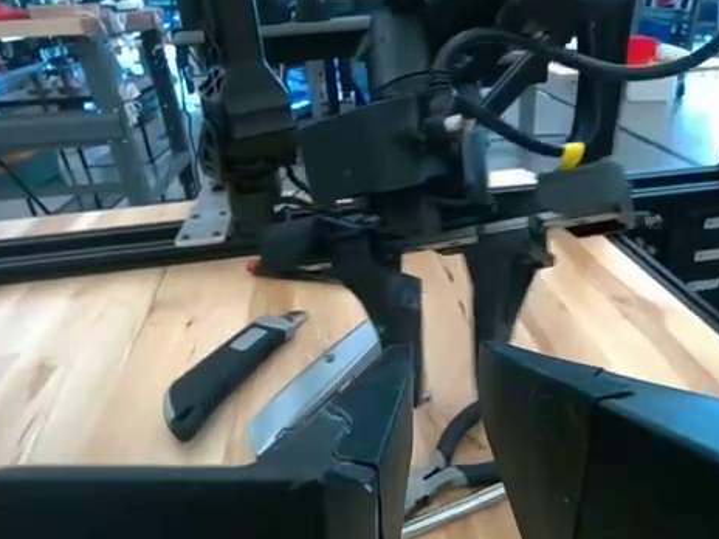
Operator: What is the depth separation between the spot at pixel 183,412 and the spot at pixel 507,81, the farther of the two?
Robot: 0.159 m
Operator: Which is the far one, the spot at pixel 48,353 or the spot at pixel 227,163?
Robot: The spot at pixel 227,163
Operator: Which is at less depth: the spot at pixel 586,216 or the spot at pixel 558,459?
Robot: The spot at pixel 558,459
